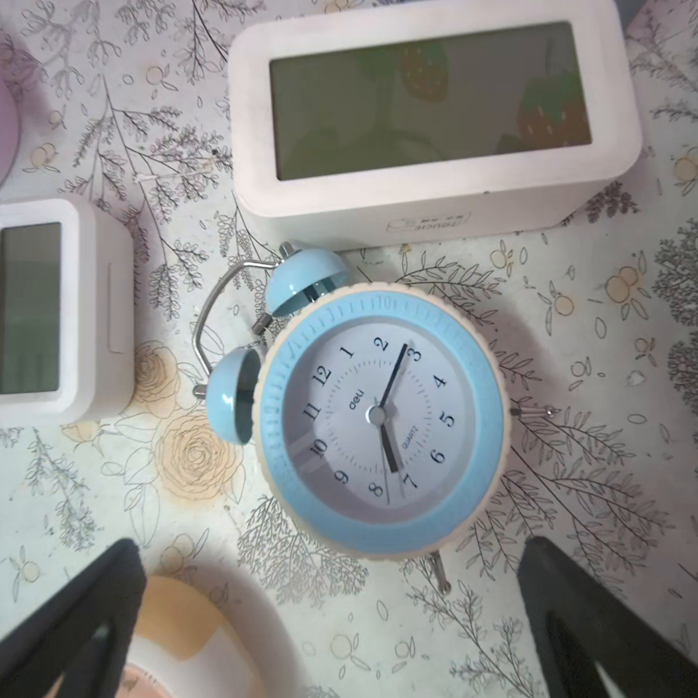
Q: To push the small white digital clock at pixel (52, 315) toward the gripper, which side of it should your hand go on, left or right, as seen from the camera?
A: left
Q: If this shot were printed on clear film and looked at from the back, would the large white rectangular digital clock at pixel (432, 114) appear on the right or left of the small white digital clock at pixel (52, 315)?
A: left
Q: When handing tools across in bottom-to-top image order, which of the large white rectangular digital clock at pixel (432, 114) or the small white digital clock at pixel (52, 315) passes over first?
A: the small white digital clock
